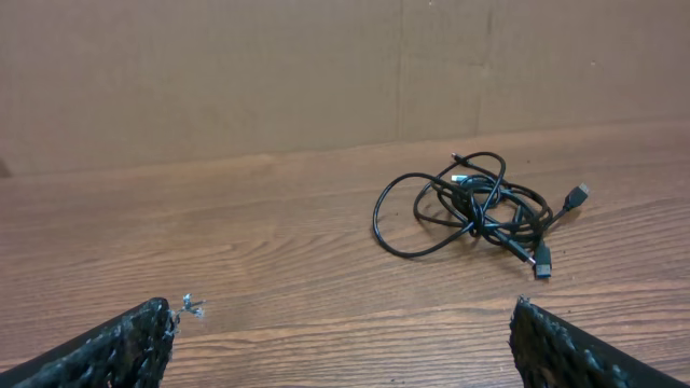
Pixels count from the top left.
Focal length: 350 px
If I'm looking through this camera, how far away is point 478,33 in mm? Leave out the unit.
559
If I'm looking through this camera, how far away is the brown cardboard wall seen at 325,75 in mm? Leave out the unit.
565
If I'm looking through this camera, how far away is point 376,336 in mm? Leave out the unit.
283
If I'm looking through this camera, how far away is point 373,127 in mm? Leave out the unit.
617
If I'm looking through this camera, how far away is point 291,280 in mm? Leave out the unit.
343
If I'm looking through this camera, how far away is point 579,218 in mm? Leave out the unit.
402
Depth estimate for point 497,324, please. (Unit: mm) Leave out the unit.
285
